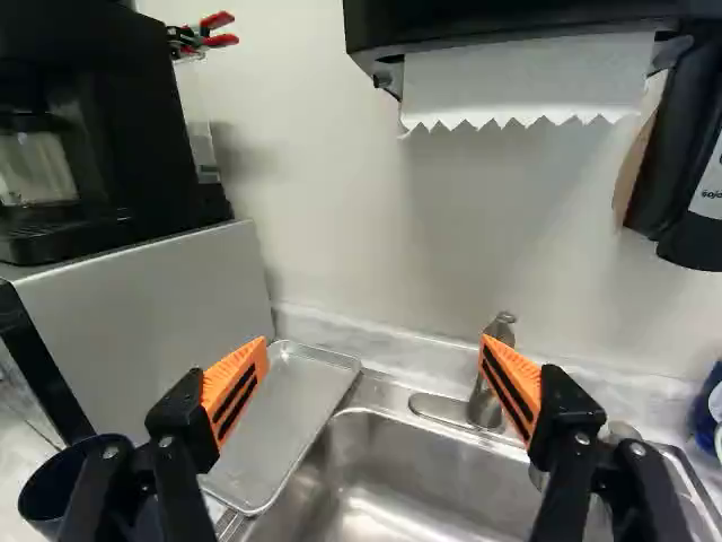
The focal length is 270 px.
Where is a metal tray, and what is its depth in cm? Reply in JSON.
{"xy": [301, 390], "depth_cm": 55.7}
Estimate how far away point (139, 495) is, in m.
0.105
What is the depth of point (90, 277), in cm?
31.7
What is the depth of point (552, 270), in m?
0.454
